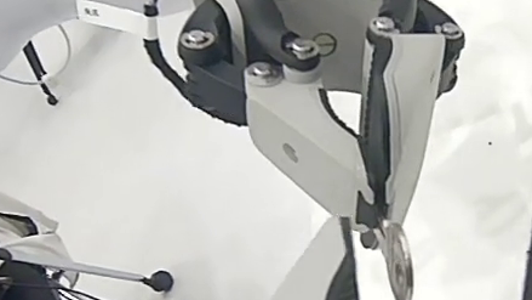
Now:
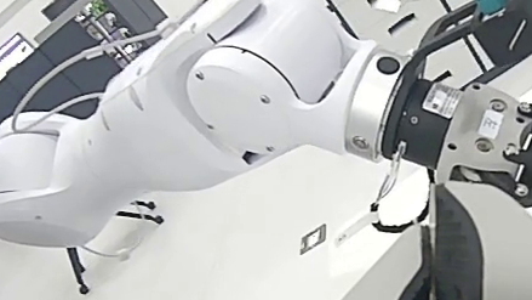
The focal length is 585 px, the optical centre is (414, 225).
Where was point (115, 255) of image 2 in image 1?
[80, 62]
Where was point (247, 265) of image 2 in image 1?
hidden
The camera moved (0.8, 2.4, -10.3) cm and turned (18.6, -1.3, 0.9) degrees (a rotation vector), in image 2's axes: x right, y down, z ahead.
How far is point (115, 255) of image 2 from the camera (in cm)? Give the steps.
Match in image 1: (80, 62)
Lens distortion: too large to triangulate
Depth ~ 389.0 cm
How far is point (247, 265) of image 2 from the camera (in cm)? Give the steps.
Match in image 1: hidden, so can't triangulate
Depth ~ 254.2 cm
